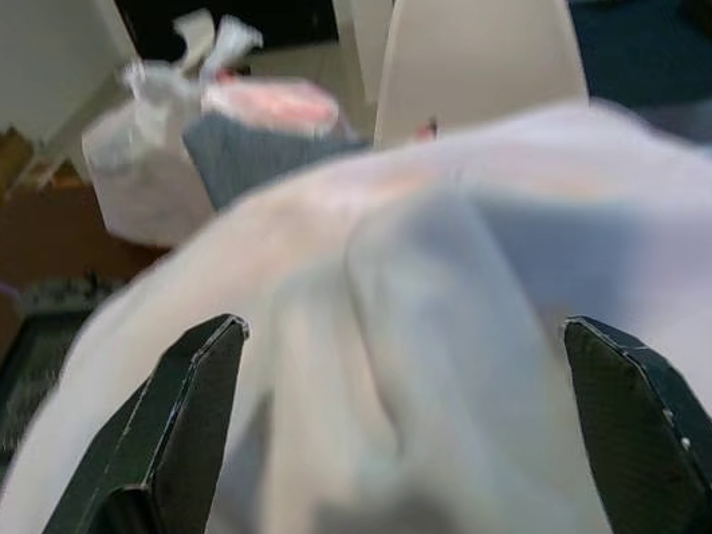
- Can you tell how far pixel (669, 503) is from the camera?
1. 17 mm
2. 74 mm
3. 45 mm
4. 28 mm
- 2
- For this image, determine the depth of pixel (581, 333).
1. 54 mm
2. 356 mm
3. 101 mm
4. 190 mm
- 3
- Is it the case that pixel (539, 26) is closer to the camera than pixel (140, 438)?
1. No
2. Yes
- 1
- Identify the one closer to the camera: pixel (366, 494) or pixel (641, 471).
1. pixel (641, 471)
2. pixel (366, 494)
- 1
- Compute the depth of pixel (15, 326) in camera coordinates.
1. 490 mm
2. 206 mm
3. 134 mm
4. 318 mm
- 1
